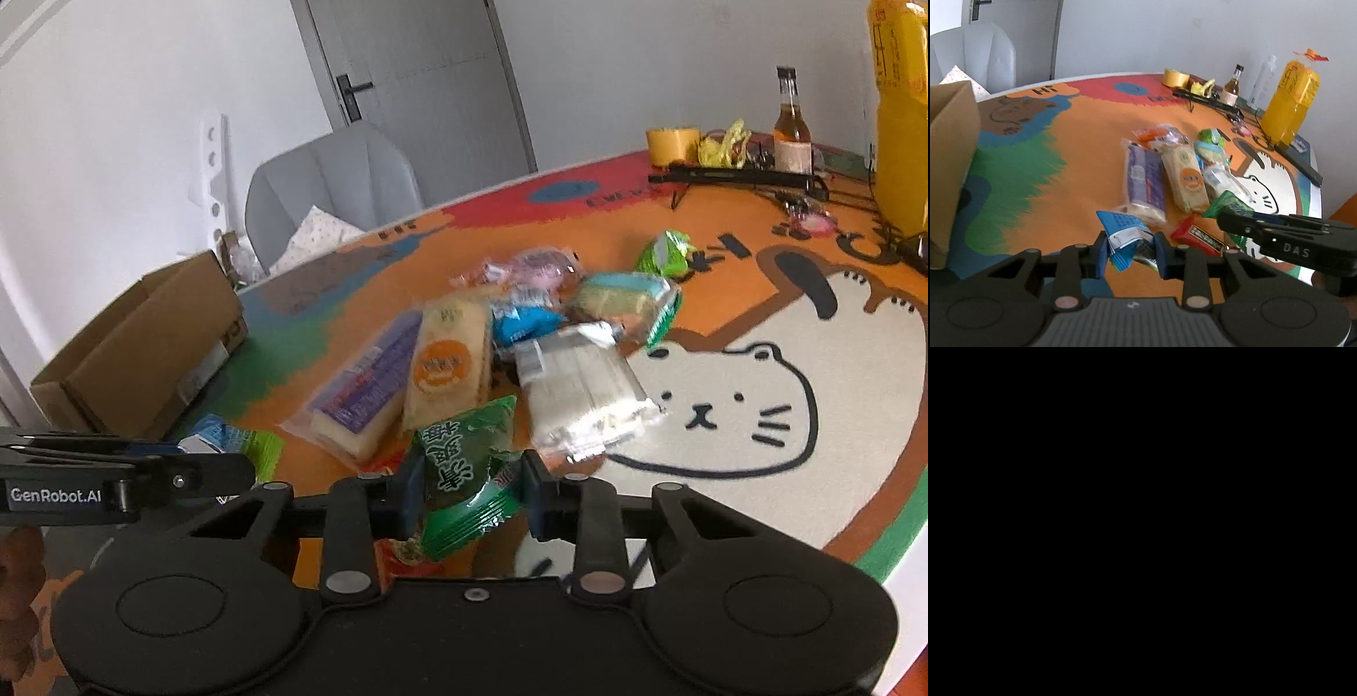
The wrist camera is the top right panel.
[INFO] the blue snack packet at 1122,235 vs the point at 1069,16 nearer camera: blue snack packet at 1122,235
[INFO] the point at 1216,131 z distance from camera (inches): 15.4
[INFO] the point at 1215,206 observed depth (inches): 8.8
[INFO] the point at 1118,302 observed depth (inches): 2.3
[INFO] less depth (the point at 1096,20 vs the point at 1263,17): point at 1263,17
